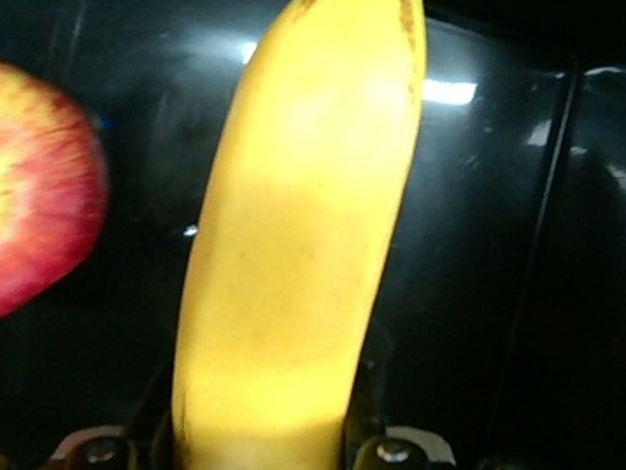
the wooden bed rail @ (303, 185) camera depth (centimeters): not in the image
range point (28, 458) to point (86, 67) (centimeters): 14.5
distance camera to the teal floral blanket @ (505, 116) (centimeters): no teal floral blanket visible
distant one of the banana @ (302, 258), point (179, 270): point (179, 270)
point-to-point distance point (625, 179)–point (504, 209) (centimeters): 5.1
